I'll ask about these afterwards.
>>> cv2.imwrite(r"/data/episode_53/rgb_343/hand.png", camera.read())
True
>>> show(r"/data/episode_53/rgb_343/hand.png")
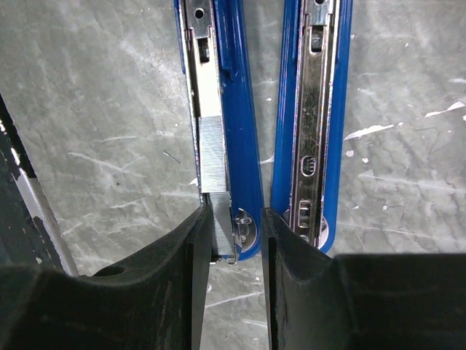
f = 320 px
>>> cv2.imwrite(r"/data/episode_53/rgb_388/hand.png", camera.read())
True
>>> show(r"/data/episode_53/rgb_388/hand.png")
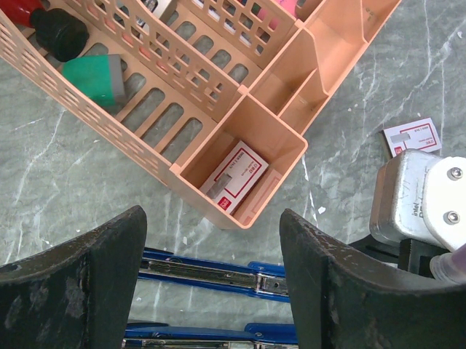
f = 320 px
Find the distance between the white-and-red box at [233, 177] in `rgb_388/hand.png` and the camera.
300 mm

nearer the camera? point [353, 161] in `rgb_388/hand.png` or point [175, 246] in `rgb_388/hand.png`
point [175, 246] in `rgb_388/hand.png`

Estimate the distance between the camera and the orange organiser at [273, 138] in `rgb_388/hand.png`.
269 mm

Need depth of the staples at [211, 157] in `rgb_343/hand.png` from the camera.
149 mm

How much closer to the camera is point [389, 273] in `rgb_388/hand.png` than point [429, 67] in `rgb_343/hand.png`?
75 mm

